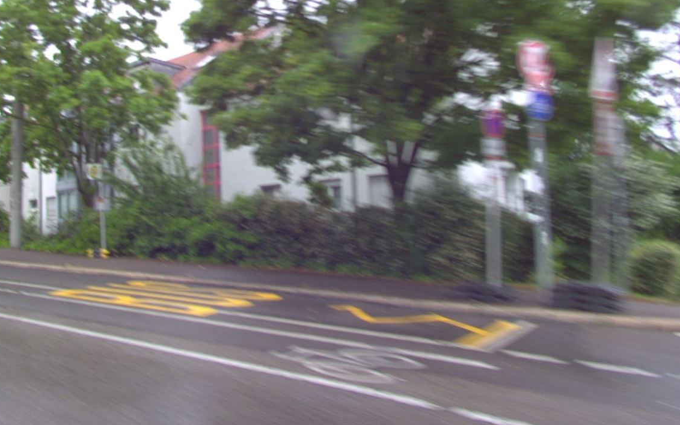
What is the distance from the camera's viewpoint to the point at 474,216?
1095 cm

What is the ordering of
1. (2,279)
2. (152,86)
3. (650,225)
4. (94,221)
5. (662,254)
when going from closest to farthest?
(2,279)
(650,225)
(662,254)
(94,221)
(152,86)

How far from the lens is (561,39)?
8.90 metres

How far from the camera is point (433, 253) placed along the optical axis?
38.7 feet

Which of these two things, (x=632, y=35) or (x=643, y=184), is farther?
(x=643, y=184)

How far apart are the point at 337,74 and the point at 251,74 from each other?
5.88 feet

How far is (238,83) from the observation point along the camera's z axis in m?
10.1

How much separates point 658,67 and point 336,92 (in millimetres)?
5332

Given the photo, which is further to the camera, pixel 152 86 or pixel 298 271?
pixel 152 86

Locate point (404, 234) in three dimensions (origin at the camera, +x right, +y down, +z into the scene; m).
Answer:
(1.13, 0.38, 11.18)

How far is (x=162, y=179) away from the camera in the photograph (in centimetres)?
1428

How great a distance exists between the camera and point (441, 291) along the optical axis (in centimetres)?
961

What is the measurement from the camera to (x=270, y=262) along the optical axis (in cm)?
1328

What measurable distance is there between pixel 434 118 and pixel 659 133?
76.1 ft

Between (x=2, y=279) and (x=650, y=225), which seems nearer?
(x=2, y=279)

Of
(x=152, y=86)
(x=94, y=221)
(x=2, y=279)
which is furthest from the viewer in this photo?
(x=152, y=86)

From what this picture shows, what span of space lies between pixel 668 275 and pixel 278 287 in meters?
10.1

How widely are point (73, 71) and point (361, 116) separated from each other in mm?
12384

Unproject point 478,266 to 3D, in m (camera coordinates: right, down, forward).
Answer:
(2.38, 0.91, 11.10)

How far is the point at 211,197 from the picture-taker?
14711 mm

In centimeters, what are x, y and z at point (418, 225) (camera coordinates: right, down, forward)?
(139, 23, 1139)

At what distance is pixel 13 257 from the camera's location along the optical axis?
15647 millimetres

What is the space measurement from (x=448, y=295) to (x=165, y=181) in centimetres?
800
